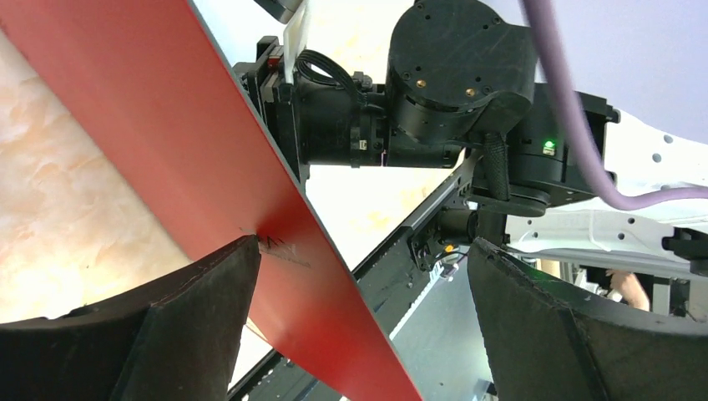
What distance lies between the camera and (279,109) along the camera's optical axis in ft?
0.67

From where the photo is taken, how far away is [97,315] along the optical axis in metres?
0.07

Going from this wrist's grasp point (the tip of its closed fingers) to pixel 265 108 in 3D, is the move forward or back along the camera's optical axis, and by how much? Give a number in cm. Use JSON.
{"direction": "forward", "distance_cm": 5.6}

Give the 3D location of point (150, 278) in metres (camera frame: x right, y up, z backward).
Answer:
(-0.173, -0.065, -0.297)

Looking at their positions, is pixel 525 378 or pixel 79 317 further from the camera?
pixel 525 378

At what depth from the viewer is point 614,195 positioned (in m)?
0.22

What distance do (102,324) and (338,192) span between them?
1.293ft

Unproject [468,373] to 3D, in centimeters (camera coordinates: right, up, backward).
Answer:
(22.6, -36.0, -74.5)

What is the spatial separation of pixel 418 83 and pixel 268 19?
27.8 centimetres

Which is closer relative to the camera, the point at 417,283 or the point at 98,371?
the point at 98,371

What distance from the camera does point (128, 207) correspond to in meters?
0.28

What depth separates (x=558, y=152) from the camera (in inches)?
8.57

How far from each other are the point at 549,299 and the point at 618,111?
0.21 meters

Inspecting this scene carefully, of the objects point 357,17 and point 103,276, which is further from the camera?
point 357,17

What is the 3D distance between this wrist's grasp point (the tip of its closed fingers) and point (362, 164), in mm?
106

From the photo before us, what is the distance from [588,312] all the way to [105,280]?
315 millimetres

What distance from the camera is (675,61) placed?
1.919 feet

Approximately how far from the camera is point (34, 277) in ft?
0.80

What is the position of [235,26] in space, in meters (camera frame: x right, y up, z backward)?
(-0.119, 0.166, -0.342)

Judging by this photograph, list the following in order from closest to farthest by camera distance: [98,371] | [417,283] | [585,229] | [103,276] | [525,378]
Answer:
[98,371] → [525,378] → [103,276] → [585,229] → [417,283]

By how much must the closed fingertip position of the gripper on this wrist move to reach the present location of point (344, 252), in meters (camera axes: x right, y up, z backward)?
(-0.020, -0.048, -0.318)

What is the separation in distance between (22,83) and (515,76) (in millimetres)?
300

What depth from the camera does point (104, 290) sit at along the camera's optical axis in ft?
0.90

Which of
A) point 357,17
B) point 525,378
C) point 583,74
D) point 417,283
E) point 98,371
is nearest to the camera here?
point 98,371

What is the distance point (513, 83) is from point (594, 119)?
0.11 meters

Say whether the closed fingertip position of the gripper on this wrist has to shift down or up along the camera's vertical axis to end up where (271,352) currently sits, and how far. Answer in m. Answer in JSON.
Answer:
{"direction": "down", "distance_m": 0.147}

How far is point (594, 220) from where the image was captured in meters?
0.41
